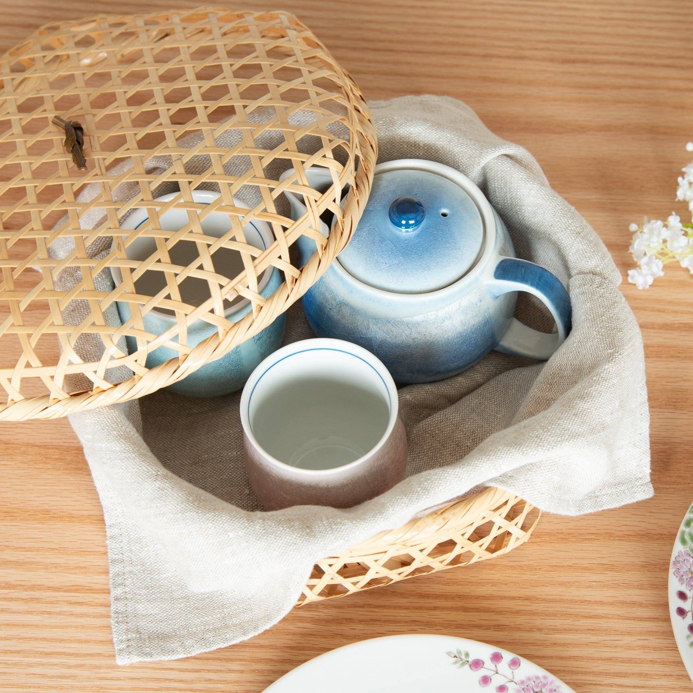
The leather tie on basket near (73, 140) — depth? Report lengths in centimetres. Leave out the unit.
Answer:
53.7
Need the blue ceramic teapot near (428, 277)'s length. Report lengths in centimetres. Leave out the unit.
Answer:
15.3
What's the actual width across the teapot lid near (414, 233)? Report lengths in centimetres. Leave out the unit.
Answer:
7.3
width check, the white ceramic teacup near (199, 292) vs 10 centimetres: is it wider
Answer yes or no.
Answer:
No.
Report the point-to-point distance between the blue ceramic teapot near (428, 277) and the teapot lid near (414, 233). Report lengths in centimetres. Leave out the unit.
Answer:
2.3
